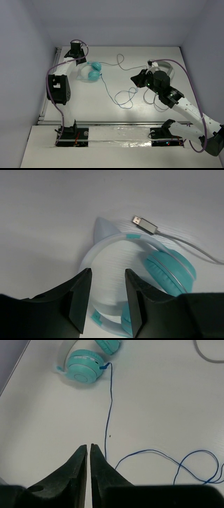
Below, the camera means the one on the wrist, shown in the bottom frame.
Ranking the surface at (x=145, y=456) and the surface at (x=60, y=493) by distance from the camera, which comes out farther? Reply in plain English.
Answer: As for the surface at (x=145, y=456) and the surface at (x=60, y=493), the farther away is the surface at (x=145, y=456).
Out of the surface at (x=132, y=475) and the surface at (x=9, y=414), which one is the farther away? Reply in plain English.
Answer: Between the surface at (x=132, y=475) and the surface at (x=9, y=414), the one lying at greater depth is the surface at (x=9, y=414).
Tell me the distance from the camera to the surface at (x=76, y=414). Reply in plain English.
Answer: Relative to the camera, the surface at (x=76, y=414) sits at a depth of 50.1 cm.
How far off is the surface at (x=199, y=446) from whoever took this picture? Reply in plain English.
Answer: In camera coordinates, the surface at (x=199, y=446) has a depth of 36.1 cm.
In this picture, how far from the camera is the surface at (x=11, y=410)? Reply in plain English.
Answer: The distance between the camera and the surface at (x=11, y=410) comes out to 61.7 cm.
